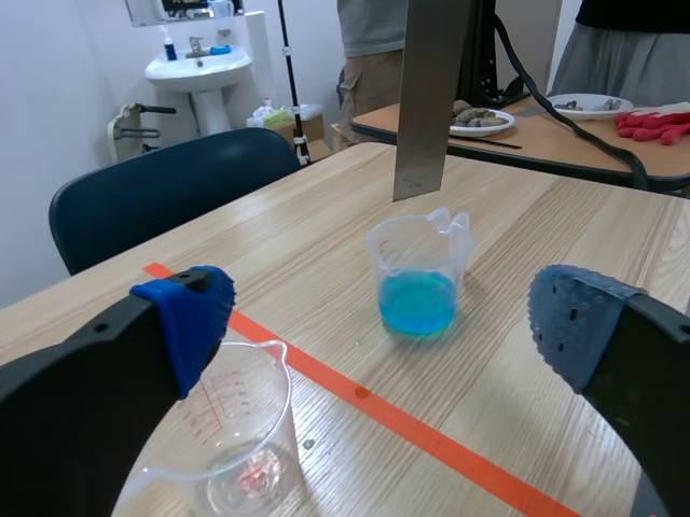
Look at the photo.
Q1. Is the blue-liquid cup narrow enough for gripper fingers that max out at 40 millimeters?
A: No
B: Yes
A1. A

Q2. Imagine the robot picked up the blue-liquid cup and placed it at the strip. Would it have moved the object closer to the camera or farther from the camera?
A: closer
B: farther
A2. A

Q3. In the displayed image, does the strip lie down or up relative to the blue-liquid cup?
A: up
B: down
A3. B

